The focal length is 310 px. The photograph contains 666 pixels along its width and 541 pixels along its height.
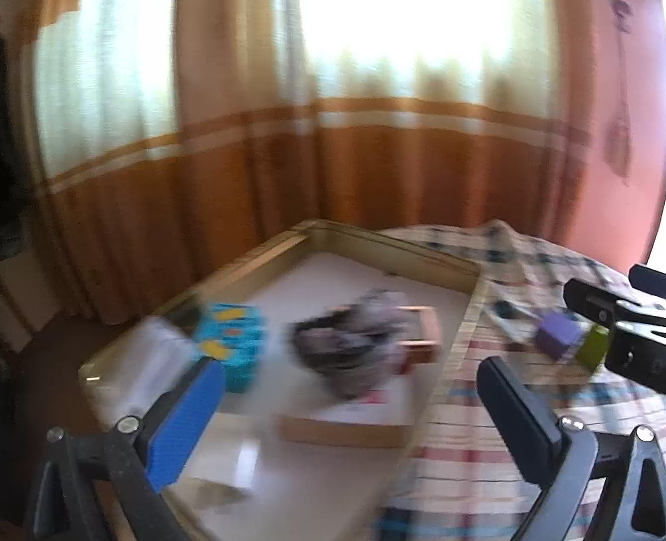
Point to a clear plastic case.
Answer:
(151,367)

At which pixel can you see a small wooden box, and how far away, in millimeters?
(423, 338), 188 millimeters

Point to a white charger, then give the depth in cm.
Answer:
(231, 472), 12.9 cm

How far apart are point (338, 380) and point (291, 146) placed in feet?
1.980

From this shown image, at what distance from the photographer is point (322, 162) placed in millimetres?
639

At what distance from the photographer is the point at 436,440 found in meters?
0.170

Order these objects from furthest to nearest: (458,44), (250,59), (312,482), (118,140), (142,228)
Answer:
1. (142,228)
2. (118,140)
3. (250,59)
4. (458,44)
5. (312,482)

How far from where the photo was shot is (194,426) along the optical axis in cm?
8.1

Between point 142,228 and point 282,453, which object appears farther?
point 142,228

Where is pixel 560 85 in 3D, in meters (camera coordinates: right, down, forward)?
(0.456, -0.380, 0.403)

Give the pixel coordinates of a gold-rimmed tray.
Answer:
(397, 246)

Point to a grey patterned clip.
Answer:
[353,347]

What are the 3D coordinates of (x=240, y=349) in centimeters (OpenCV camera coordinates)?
(-6.4, 5.4, 19.7)

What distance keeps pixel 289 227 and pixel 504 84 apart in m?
0.637

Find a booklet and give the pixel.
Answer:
(358, 411)

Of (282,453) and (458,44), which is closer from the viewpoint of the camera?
(282,453)

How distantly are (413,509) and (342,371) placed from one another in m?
0.097

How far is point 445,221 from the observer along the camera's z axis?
659mm

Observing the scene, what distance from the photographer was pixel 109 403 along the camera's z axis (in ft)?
0.452

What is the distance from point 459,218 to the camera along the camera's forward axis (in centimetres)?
63.3

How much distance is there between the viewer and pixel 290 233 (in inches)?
12.52

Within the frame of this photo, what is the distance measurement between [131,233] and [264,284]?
0.808 m

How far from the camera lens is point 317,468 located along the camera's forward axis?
5.98 inches
